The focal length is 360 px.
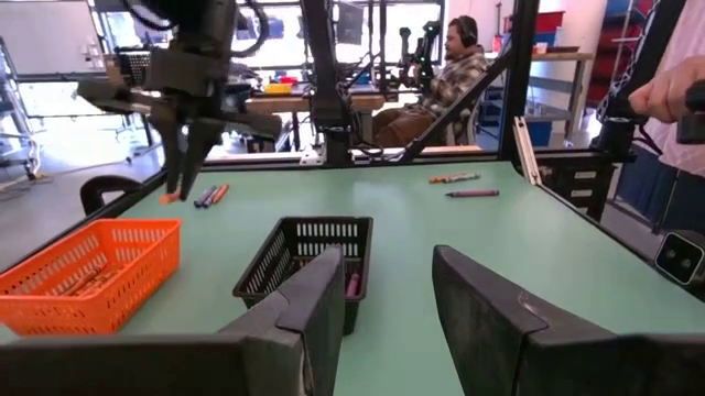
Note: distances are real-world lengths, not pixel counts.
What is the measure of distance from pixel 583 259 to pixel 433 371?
280 mm

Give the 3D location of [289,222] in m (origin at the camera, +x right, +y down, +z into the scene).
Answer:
(-0.082, 0.028, 0.441)

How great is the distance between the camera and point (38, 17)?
2.961 metres

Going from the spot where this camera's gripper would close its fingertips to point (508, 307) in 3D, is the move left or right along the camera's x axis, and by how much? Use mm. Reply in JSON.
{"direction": "right", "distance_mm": 19}

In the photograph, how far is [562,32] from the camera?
3.343 metres

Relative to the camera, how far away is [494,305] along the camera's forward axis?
0.068 metres

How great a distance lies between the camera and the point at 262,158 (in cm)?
84.3

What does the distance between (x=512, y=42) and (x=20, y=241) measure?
8.435ft

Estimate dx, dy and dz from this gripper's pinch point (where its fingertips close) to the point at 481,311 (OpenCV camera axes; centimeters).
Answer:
(1.6, 0.4, -3.7)

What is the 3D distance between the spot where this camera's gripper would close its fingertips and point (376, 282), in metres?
0.322

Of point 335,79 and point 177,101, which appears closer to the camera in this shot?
point 177,101

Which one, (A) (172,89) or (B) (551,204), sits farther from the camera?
(B) (551,204)

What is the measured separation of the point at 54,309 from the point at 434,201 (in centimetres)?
53.0

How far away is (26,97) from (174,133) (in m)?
4.050

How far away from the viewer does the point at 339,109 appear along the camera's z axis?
2.320 ft

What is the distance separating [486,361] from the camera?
0.072m

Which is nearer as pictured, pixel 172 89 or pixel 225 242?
pixel 172 89

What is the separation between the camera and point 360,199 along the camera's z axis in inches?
25.82

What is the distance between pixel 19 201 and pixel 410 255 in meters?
3.191

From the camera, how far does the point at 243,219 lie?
0.588 m

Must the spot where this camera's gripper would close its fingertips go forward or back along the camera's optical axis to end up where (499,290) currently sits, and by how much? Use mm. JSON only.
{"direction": "back", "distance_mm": 36}

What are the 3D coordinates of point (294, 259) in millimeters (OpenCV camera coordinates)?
(-78, 75, 452)

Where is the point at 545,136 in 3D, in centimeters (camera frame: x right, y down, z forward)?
(183.4, -61.3, 342.6)

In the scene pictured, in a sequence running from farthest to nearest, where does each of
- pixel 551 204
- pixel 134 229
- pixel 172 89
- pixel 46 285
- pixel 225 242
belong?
pixel 551 204, pixel 225 242, pixel 134 229, pixel 46 285, pixel 172 89

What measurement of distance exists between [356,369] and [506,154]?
0.629 m

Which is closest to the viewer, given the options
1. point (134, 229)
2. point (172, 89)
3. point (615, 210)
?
point (172, 89)

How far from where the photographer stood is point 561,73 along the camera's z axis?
337.9 centimetres
